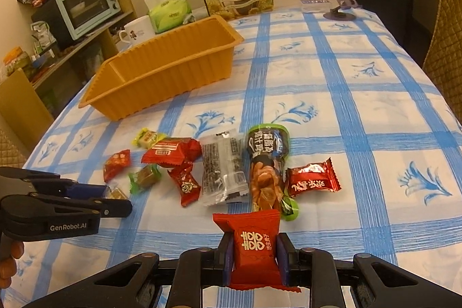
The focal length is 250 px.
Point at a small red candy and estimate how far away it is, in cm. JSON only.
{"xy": [313, 176], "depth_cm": 22.0}
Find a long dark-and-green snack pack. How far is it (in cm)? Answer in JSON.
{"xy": [268, 144], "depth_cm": 25.5}
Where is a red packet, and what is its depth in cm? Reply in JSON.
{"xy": [190, 190], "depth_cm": 24.1}
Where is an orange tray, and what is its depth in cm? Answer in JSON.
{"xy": [187, 58], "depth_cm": 31.9}
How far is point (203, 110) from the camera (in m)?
0.340
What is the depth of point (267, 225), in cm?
13.7
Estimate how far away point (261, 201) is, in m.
0.212
